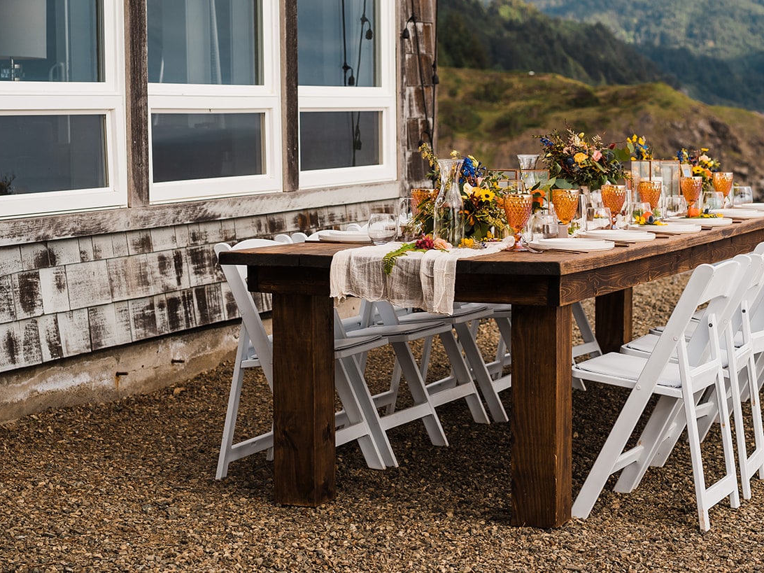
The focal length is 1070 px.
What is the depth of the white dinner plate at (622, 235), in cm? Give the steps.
Opposite edges: (579, 233), (655, 237)
True size ≈ 28.7 cm
Size in pixels = √((655 - 579)² + (237 - 233)²) = 76 px
Distance from the camera = focal length × true size / size in pixels = 1070 × 28.7 / 76 = 404.1 cm
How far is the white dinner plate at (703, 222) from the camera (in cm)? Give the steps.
Opposite edges: (674, 221), (733, 221)
True size ≈ 26.2 cm
Size in pixels = 733 - 674 = 59 px
Distance from the camera = focal length × true size / size in pixels = 1070 × 26.2 / 59 = 475.2 cm
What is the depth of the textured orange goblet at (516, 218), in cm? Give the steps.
Opposite edges: (518, 193), (514, 249)
True size ≈ 18.9 cm
Size in pixels = √((518 - 514)² + (249 - 193)²) = 56 px
Distance from the camera = focal length × true size / size in pixels = 1070 × 18.9 / 56 = 361.1 cm
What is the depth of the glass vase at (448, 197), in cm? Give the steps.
Opposite edges: (453, 158), (453, 246)
True size ≈ 29.7 cm
Size in pixels = 246 - 158 = 88 px
Distance from the camera = focal length × true size / size in pixels = 1070 × 29.7 / 88 = 361.1 cm
